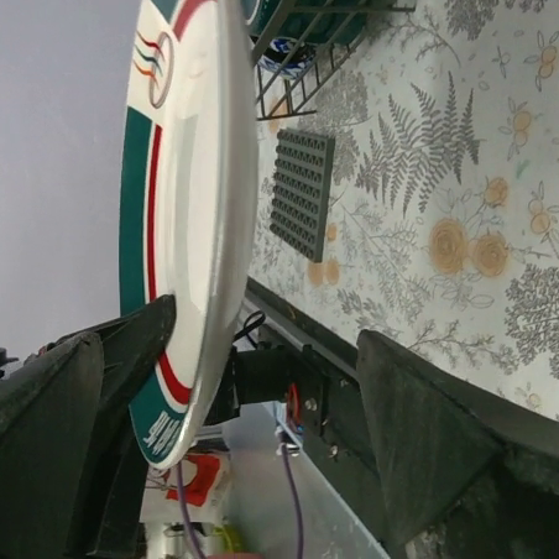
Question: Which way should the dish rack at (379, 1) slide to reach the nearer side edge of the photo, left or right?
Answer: right

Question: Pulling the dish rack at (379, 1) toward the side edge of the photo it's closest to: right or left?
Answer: right

